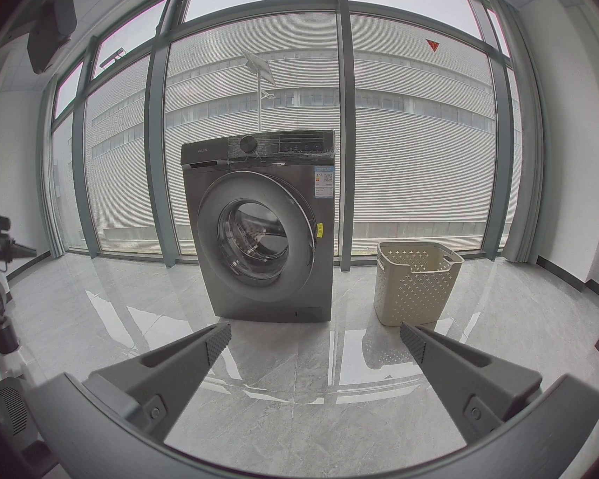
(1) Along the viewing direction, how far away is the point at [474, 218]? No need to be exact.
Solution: Approximately 119cm
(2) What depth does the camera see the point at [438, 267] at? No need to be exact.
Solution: Approximately 80cm
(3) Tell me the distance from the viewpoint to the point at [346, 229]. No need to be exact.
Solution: Approximately 118cm
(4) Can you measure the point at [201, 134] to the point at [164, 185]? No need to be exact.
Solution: Approximately 52cm
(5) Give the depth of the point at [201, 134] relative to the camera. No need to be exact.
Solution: Approximately 115cm
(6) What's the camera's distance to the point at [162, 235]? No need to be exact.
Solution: Approximately 130cm
